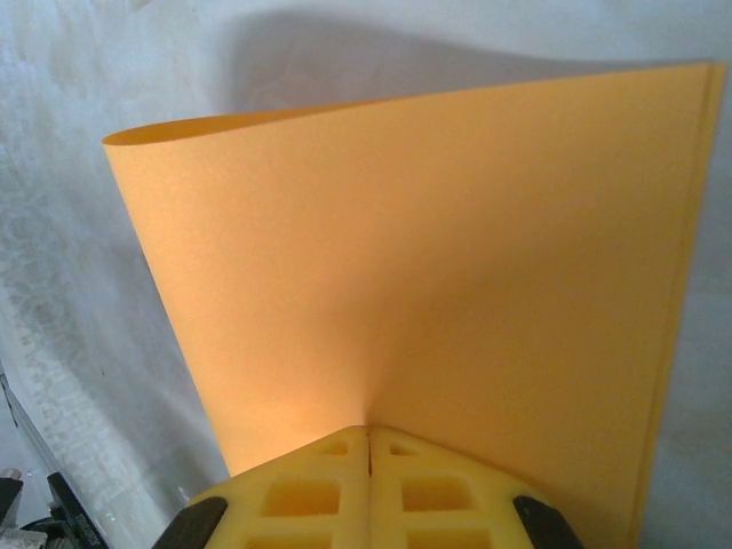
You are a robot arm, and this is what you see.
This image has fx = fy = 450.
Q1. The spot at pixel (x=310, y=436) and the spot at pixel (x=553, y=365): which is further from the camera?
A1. the spot at pixel (x=310, y=436)

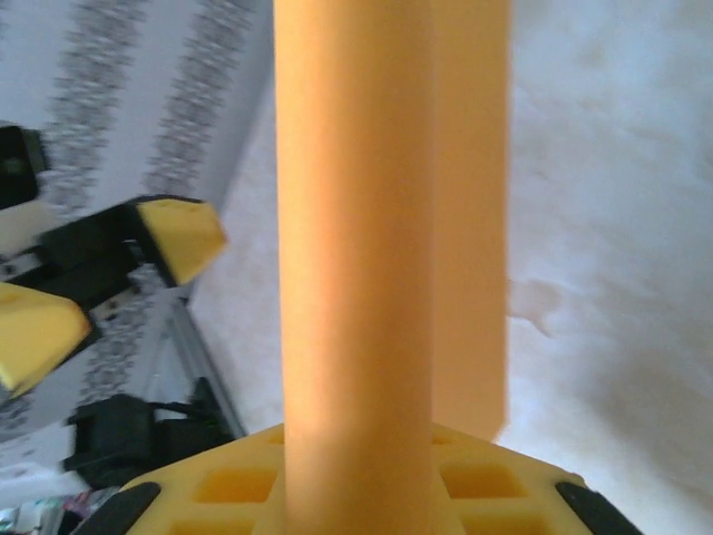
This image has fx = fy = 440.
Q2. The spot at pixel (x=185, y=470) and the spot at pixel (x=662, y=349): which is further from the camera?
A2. the spot at pixel (x=662, y=349)

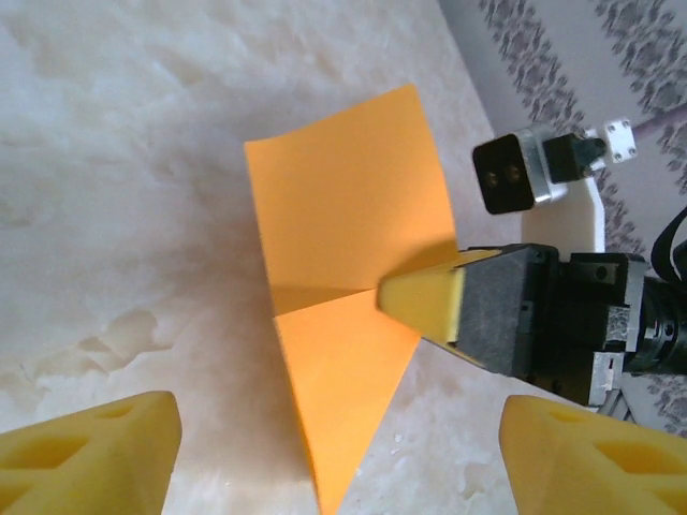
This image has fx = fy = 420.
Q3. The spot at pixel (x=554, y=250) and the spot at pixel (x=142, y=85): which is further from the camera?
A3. the spot at pixel (x=142, y=85)

